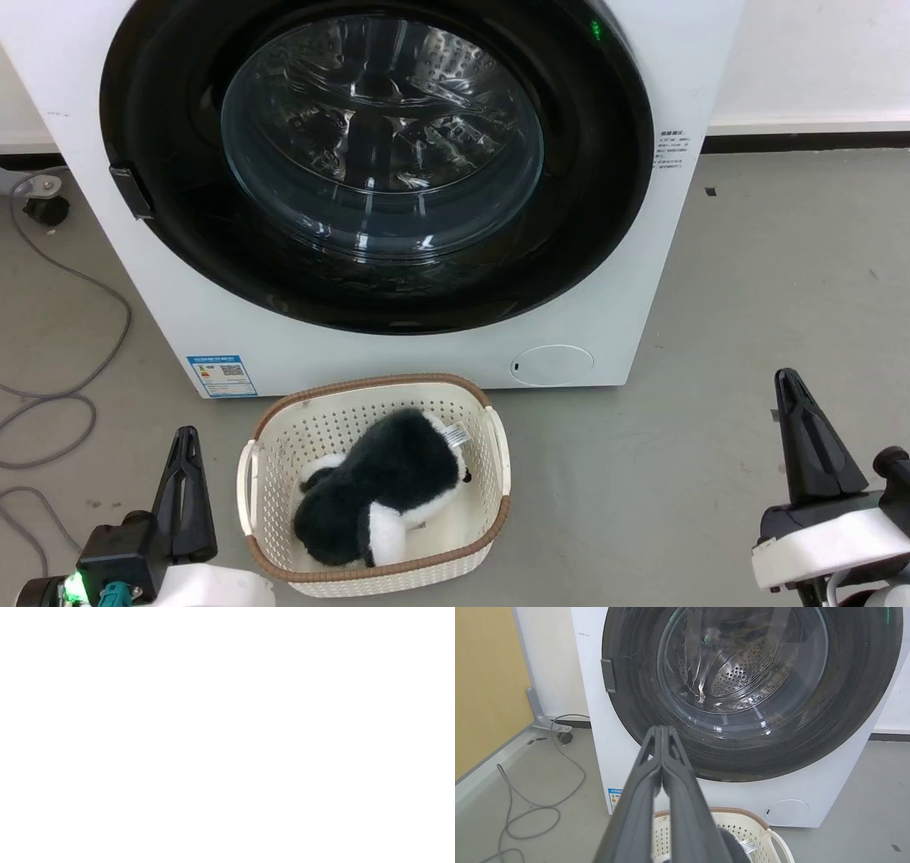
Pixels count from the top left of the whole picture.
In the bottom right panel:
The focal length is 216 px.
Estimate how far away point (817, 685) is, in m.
0.40
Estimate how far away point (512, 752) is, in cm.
97.0
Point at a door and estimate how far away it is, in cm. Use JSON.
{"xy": [862, 677], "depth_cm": 34.2}
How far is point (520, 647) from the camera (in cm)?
93.8
